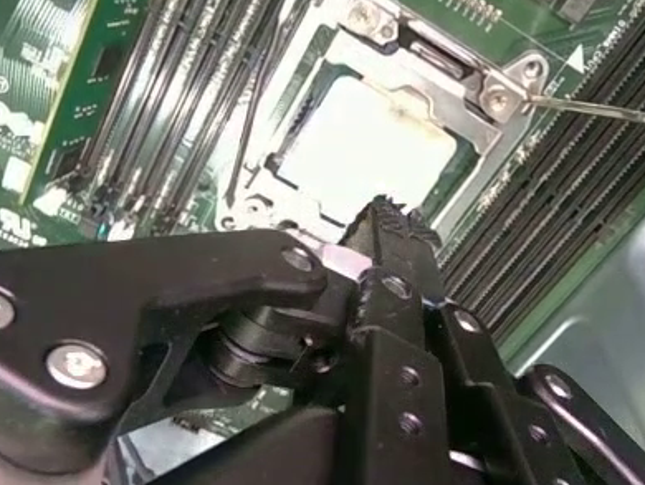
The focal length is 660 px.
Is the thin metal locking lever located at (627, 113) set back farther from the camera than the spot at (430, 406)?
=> Yes
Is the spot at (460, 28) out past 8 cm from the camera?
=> Yes
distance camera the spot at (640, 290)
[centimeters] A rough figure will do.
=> Roughly 21 cm
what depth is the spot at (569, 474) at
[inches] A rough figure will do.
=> Roughly 3 in
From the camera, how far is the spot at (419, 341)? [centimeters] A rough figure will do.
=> Roughly 11 cm
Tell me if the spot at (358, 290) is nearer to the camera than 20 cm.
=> Yes
